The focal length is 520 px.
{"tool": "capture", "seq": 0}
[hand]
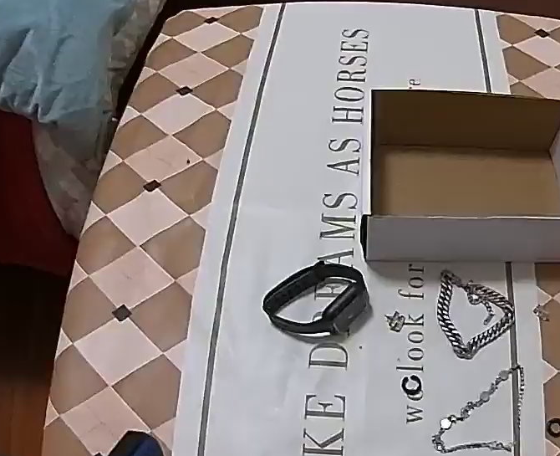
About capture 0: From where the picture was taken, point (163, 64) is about 0.551 m away.
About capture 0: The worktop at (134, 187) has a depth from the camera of 0.468 m.
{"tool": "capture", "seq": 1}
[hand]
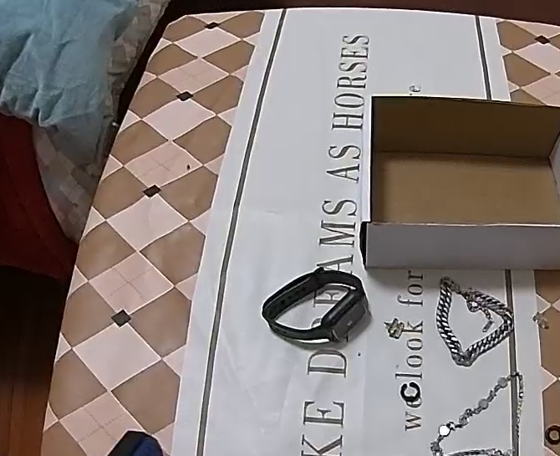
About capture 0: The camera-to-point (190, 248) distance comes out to 0.427 m.
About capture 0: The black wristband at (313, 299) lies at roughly 0.388 m from the camera.
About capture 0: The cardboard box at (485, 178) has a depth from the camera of 0.420 m.
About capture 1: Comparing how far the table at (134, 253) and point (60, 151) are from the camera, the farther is point (60, 151).
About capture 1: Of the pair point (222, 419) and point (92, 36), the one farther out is point (92, 36).
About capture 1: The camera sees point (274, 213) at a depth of 0.435 m.
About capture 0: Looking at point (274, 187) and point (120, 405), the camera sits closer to point (120, 405).
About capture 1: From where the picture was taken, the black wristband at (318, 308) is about 0.387 m away.
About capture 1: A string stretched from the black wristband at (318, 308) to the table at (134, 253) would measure 0.169 m.
